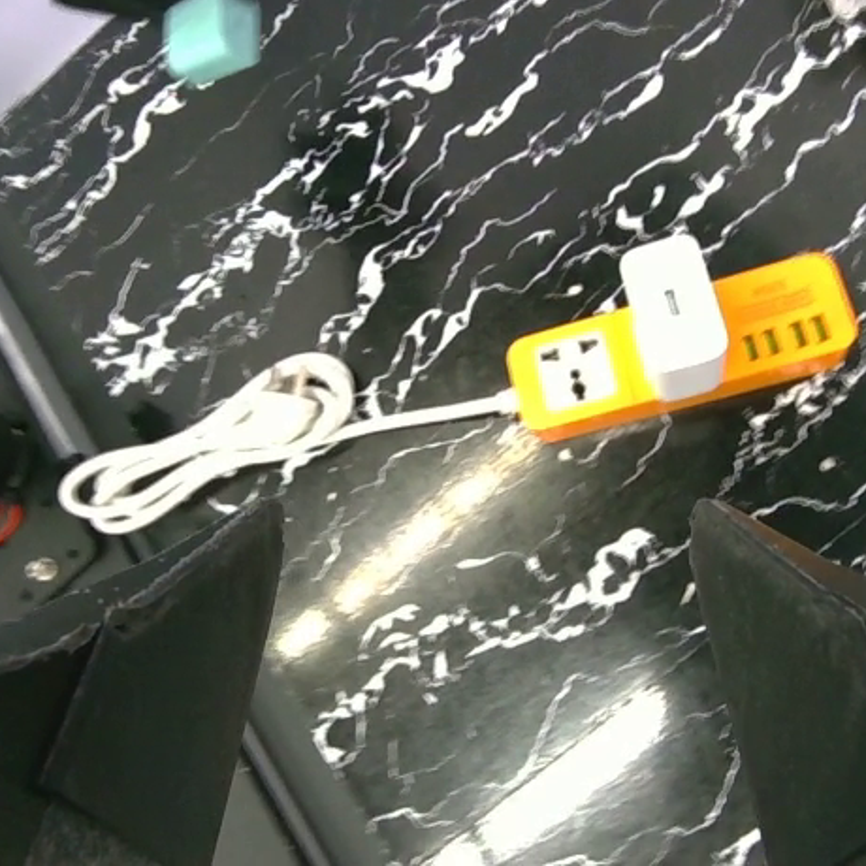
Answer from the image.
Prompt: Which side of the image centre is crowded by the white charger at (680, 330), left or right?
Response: right

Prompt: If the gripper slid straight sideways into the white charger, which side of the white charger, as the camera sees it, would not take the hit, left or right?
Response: right

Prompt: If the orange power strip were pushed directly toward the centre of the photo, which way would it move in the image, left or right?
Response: left

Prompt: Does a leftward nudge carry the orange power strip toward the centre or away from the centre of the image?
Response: toward the centre

